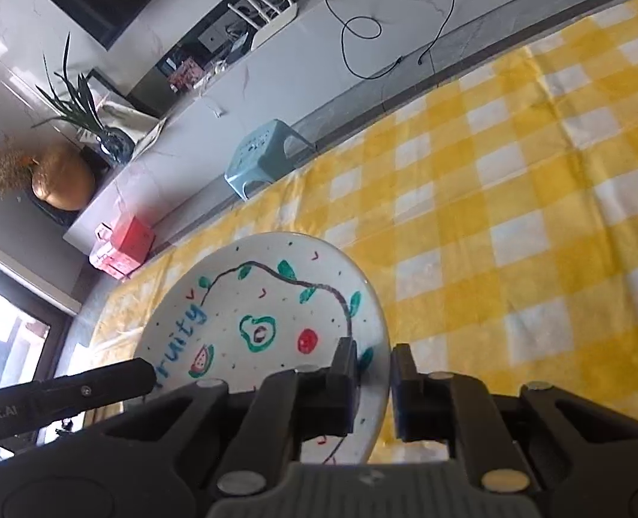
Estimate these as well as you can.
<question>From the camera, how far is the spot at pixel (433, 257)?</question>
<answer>The estimated depth of the spot at pixel (433, 257) from the camera is 25.5 centimeters.</answer>
